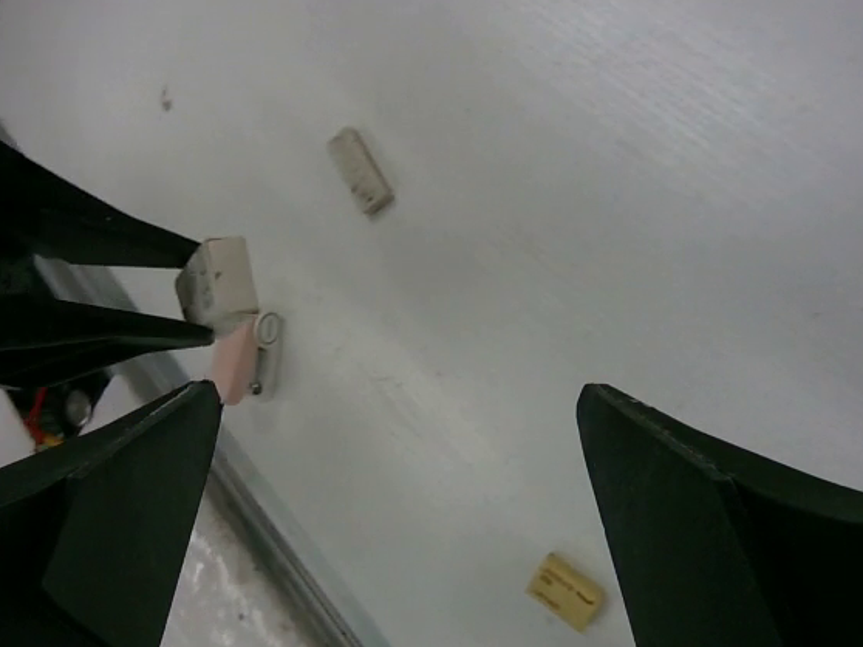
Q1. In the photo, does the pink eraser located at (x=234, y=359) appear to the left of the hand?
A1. Yep

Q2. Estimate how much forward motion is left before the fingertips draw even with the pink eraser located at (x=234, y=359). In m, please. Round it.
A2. 0.14 metres

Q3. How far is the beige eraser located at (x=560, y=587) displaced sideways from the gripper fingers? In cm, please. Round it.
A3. 8 centimetres right

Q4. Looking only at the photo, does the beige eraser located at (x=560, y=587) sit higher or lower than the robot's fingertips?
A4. Lower

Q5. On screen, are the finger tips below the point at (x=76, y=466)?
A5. Nope

